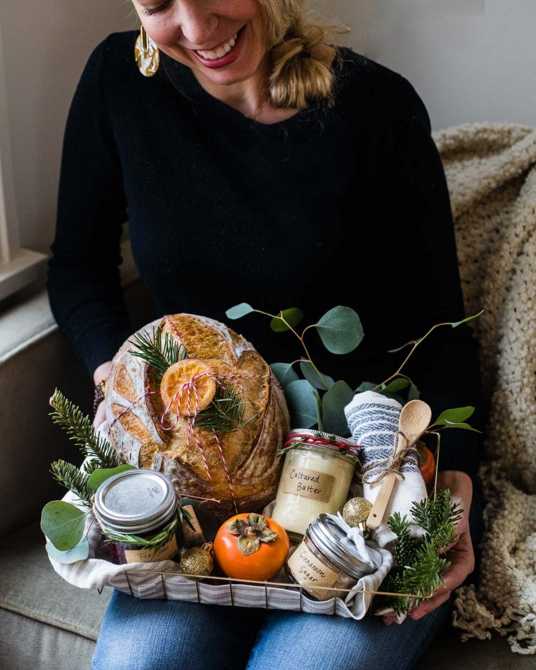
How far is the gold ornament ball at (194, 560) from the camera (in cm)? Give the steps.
Endpoints: (179, 561), (214, 561)
Real span ≈ 4.0 cm
Span in pixels = 214 - 179 = 35 px
Focal length ≈ 700 px
Distance = focal length · real span / span in pixels = 700 · 4.0 / 35 = 80.0 cm
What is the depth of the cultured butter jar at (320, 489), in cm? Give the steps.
Endpoints: (325, 433), (299, 535)
Real span ≈ 12.9 cm
Span in pixels = √((325 - 299)² + (535 - 433)²) = 105 px
Distance = focal length · real span / span in pixels = 700 · 12.9 / 105 = 86.0 cm
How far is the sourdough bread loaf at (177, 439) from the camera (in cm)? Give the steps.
Endpoints: (221, 322), (221, 521)
Real span ≈ 25.1 cm
Span in pixels = 521 - 322 = 199 px
Distance = focal length · real span / span in pixels = 700 · 25.1 / 199 = 88.3 cm
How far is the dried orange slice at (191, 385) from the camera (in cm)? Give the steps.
Endpoints: (188, 359), (188, 417)
Real span ≈ 7.1 cm
Span in pixels = 417 - 359 = 58 px
Distance = focal length · real span / span in pixels = 700 · 7.1 / 58 = 85.7 cm
